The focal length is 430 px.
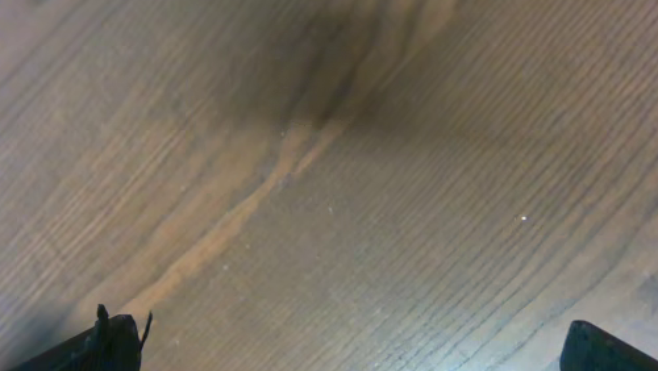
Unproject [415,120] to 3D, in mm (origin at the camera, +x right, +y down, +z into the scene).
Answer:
(53, -40, 260)

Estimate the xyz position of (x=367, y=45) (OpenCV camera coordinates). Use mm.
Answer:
(25, -89, 273)

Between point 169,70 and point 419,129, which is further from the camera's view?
point 169,70

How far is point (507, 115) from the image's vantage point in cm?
24.6

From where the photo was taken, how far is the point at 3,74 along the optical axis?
0.35 m

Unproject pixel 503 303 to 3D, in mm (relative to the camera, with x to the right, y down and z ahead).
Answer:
(100, 67, 237)

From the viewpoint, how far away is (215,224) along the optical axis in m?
0.29

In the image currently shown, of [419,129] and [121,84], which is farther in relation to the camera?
[121,84]

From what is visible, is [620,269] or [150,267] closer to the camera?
[620,269]

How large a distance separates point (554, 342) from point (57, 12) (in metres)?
0.42

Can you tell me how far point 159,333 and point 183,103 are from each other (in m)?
0.16

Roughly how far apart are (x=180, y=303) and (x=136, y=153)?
0.365ft

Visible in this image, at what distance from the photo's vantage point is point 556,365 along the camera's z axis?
0.742 ft

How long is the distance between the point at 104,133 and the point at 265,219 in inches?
5.61

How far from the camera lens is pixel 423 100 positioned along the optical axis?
0.26m

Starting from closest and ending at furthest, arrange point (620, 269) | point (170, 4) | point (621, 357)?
1. point (621, 357)
2. point (620, 269)
3. point (170, 4)

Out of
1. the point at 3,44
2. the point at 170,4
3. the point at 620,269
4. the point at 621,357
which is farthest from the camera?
the point at 3,44

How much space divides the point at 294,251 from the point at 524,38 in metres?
0.19

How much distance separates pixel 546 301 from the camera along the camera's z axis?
0.23 metres

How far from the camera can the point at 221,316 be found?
28.3 cm

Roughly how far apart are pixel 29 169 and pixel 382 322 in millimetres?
291

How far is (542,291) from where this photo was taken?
0.23 m

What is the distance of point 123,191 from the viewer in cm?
31.2
